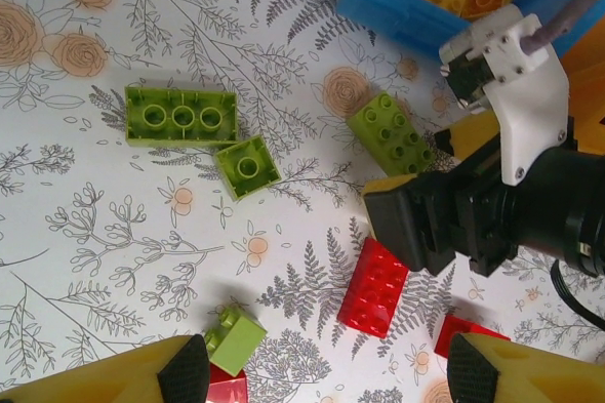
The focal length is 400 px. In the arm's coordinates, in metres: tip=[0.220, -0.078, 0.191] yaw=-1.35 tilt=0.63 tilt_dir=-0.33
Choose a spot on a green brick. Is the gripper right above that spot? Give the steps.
Green brick: at (381, 126)
Where the gripper would land: (229, 279)
Offset right in the picture ~ 0.104 m
Offset up in the picture ~ 0.105 m
Picture right, in the arm's axes = (cos(yaw), sin(yaw)) = (cos(-1.35), sin(-1.35)) = (0.219, -0.976)
Picture up, in the arm's axes = (-sin(yaw), cos(yaw)) = (0.976, 0.219)
Move = offset right * picture right + offset up * picture up = 0.104 * (0.219, -0.976) + 0.105 * (0.976, 0.219) = (0.125, -0.079) m
New position = tip + move = (0.220, -0.078) + (0.125, -0.079) = (0.345, -0.157) m
Distance to move = sqrt(0.125**2 + (-0.079)**2) = 0.148 m
Lined up (within 0.02 m)? 0.148 >= 0.02, so no
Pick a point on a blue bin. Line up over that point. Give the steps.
Blue bin: at (376, 1)
Where the gripper would land: (229, 279)
Offset right in the picture ~ 0.079 m
Offset up in the picture ~ 0.170 m
Picture right, in the arm's axes = (cos(yaw), sin(yaw)) = (cos(-1.35), sin(-1.35)) = (0.219, -0.976)
Picture up, in the arm's axes = (-sin(yaw), cos(yaw)) = (0.976, 0.219)
Move = offset right * picture right + offset up * picture up = 0.079 * (0.219, -0.976) + 0.170 * (0.976, 0.219) = (0.183, -0.040) m
New position = tip + move = (0.220, -0.078) + (0.183, -0.040) = (0.403, -0.118) m
Distance to move = sqrt(0.183**2 + (-0.040)**2) = 0.187 m
Lined up to begin with (within 0.02 m)? 0.187 >= 0.02, so no
